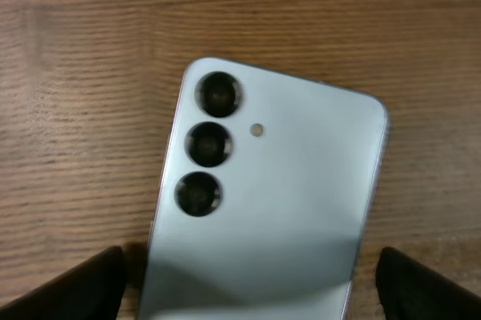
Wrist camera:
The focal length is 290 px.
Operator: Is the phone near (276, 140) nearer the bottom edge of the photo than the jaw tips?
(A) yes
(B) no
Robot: B
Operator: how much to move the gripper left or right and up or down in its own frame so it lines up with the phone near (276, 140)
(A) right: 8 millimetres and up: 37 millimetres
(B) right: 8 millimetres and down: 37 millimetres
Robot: A
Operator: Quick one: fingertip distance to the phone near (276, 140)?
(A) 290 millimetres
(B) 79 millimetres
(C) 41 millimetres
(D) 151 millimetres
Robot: C
